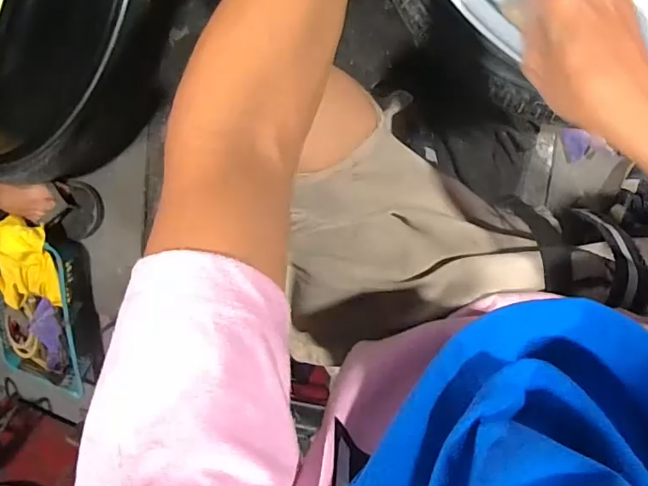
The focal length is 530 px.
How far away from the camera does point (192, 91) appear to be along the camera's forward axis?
0.251 metres

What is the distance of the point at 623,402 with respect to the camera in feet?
0.743

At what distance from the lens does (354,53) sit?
712 millimetres

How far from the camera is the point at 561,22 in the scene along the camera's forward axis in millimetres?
260

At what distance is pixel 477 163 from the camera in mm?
719

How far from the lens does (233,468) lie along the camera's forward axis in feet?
0.595

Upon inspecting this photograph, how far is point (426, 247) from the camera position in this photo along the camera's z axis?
404 mm

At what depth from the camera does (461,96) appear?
0.694 meters

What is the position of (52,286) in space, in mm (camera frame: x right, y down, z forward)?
(-510, 94, 871)

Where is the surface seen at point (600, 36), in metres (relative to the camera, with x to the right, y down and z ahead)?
(0.154, -0.118, 0.251)

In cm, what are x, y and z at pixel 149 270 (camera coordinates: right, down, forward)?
(-7.7, 1.4, 22.0)

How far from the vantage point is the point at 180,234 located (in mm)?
223
